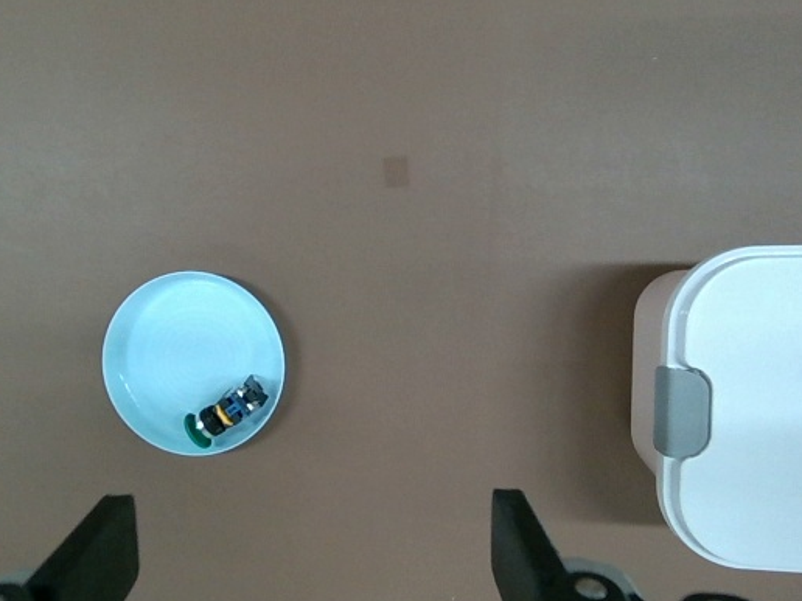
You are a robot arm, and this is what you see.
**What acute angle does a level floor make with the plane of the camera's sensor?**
Around 5 degrees

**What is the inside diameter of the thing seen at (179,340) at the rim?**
Around 17 centimetres

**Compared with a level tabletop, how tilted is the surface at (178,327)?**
Around 2 degrees

